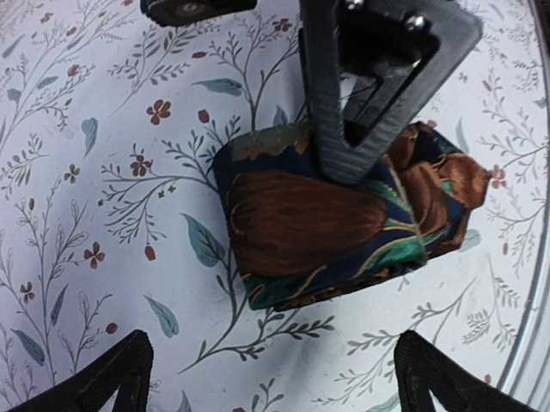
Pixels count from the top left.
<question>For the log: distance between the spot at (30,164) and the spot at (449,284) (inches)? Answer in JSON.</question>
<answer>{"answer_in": 11.0}</answer>
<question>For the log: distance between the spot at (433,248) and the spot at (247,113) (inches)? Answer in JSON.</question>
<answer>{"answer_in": 5.1}</answer>
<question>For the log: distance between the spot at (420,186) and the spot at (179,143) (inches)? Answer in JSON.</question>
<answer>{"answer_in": 5.2}</answer>
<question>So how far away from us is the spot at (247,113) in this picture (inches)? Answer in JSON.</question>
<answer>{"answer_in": 6.5}</answer>
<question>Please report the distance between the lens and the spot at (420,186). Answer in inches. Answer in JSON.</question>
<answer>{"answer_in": 5.2}</answer>
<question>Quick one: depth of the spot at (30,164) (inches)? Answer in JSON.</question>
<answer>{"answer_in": 6.1}</answer>
